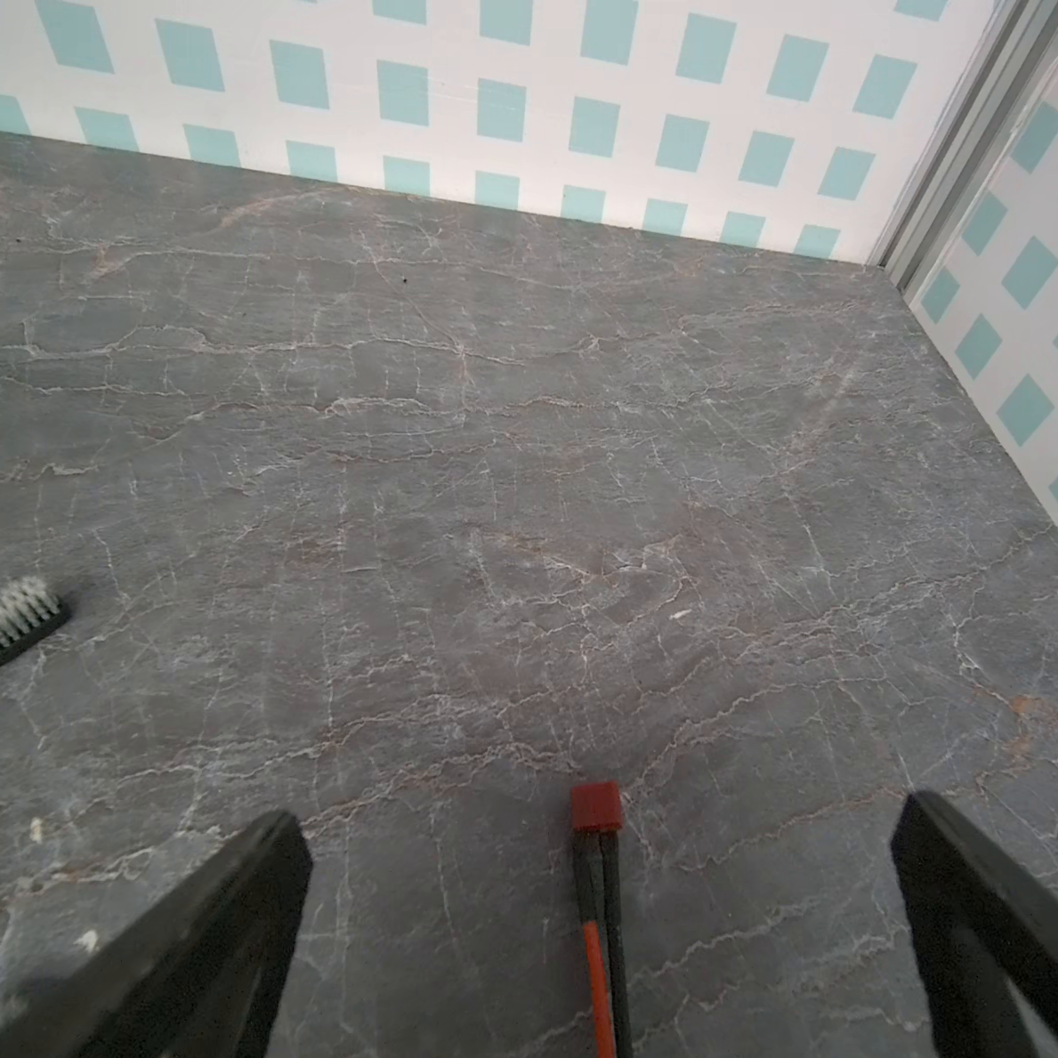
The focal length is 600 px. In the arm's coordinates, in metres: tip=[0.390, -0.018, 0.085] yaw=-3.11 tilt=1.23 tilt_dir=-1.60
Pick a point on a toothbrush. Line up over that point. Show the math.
Toothbrush: pixel (1, 628)
Spot straight below the gripper: (541, 954)
Gap right in the picture ≈ -0.155 m
Gap up in the picture ≈ 0.063 m
Picture right, in the arm's axes = (cos(yaw), sin(yaw)) = (cos(-3.11), sin(-3.11)) = (-1.000, -0.032)
Picture up, in the arm's axes = (-sin(yaw), cos(yaw)) = (0.032, -1.000)
Move = gap right × picture right + gap up × picture up = -0.155 × (-1.000, -0.032) + 0.063 × (0.032, -1.000) = (0.157, -0.058) m
Target = tip + move = (0.390, -0.018) + (0.157, -0.058) = (0.547, -0.076) m
Distance to move = √(0.157² + (-0.058)²) = 0.167 m
Lined up before moving (within 0.02 m)? 0.167 ≥ 0.02, so no
